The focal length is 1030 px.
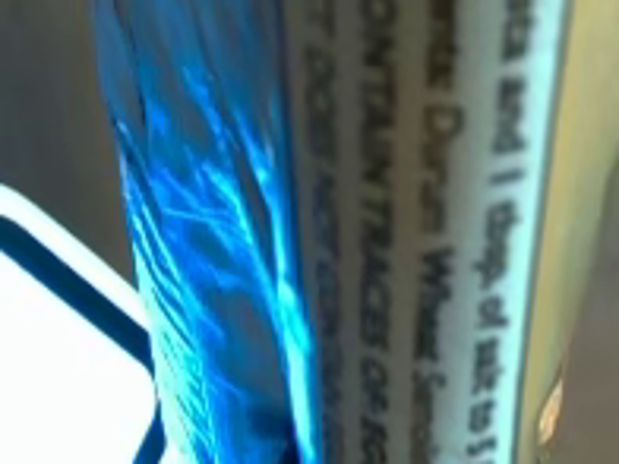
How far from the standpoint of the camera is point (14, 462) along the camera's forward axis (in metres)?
0.212

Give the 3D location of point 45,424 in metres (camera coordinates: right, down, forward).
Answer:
(-0.052, 0.038, 0.217)

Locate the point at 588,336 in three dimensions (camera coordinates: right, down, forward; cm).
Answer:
(8.1, 3.0, 29.4)

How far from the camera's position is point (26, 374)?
0.215 metres

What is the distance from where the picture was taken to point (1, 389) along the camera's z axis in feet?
0.691

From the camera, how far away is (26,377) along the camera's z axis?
215mm

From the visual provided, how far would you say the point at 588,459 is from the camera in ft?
1.051

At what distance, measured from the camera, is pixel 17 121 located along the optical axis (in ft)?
0.982

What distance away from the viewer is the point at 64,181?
1.004 feet

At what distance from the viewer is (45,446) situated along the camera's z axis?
21.7 centimetres

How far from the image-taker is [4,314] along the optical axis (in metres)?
0.212
